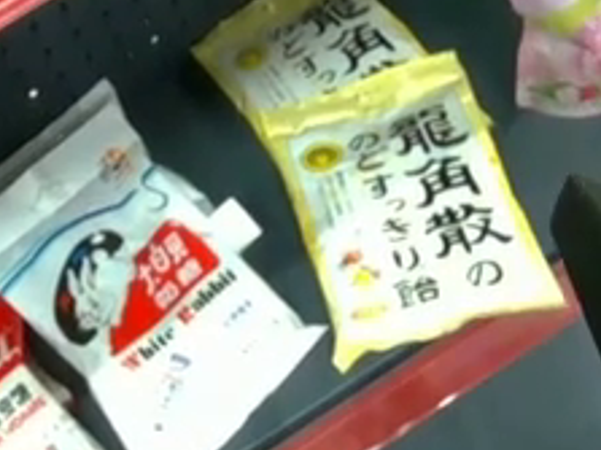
What's the camera's distance to pixel 575,133?
60.3 centimetres, roughly.
Estimate how far from the lens pixel 41,74 is.
61.1 centimetres or so.
Of pixel 138,74 and pixel 427,278, is the latter farther from the camera?
No
Tell me the distance between the camera and pixel 63,313.
I'd say 52.9 centimetres.
Say how far pixel 63,313 is from pixel 138,74.
I get 21.3 centimetres.
depth of pixel 157,308
Estimated at 53.2 centimetres.
Range to pixel 448,343?
Around 54.9 centimetres.
